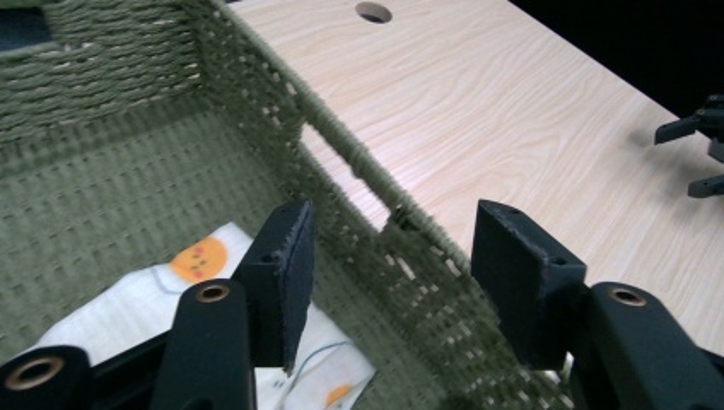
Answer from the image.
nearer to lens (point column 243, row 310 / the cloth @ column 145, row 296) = point column 243, row 310
